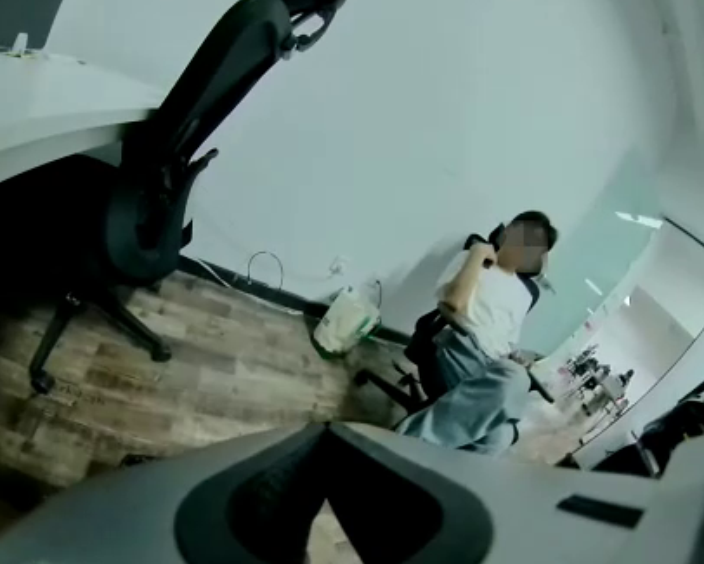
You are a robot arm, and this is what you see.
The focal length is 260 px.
**Given 10 inches, is the spot at pixel (x=132, y=370) nearer the camera than that?**
No

**Depth of the spot at pixel (x=557, y=224) from the viewer? Give it in inches. Tell me briefly.**
Estimated at 64.5 inches.

**Checking: how far is the spot at pixel (x=361, y=275) from the spot at pixel (x=533, y=150)? Give it in inches. Tell me briefly.**
I'd say 47.9 inches.

**Let me check the distance from the spot at pixel (x=222, y=243) to the spot at pixel (x=132, y=370). Give it in inches. Tell me briefly.**
Roughly 26.3 inches in a straight line.

**i need the depth for the spot at pixel (x=222, y=243)
Give it in inches. Tell me briefly.**
The depth is 43.9 inches.

**Range to the spot at pixel (x=241, y=224)? Give it in inches. Tell me briefly.**
About 43.0 inches from the camera.

**Estimate how far from the lens the spot at pixel (x=533, y=150) is. Give it in inches. Tell me briefly.**
Depth: 49.9 inches.

